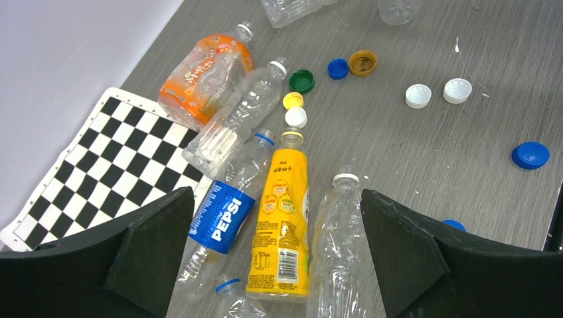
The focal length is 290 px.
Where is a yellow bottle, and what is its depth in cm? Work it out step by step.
Location: (281, 219)
Opposite edges: (276, 295), (281, 148)
Size in the image = sqrt((281 - 276)**2 + (295 - 148)**2) = 147 px
Physical size ~ 16.9 cm
Distance from the camera = focal length * physical size / size in the image = 290 * 16.9 / 147 = 33.3 cm
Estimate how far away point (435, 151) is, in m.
0.36
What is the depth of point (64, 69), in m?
0.51
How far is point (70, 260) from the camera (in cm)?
6.3
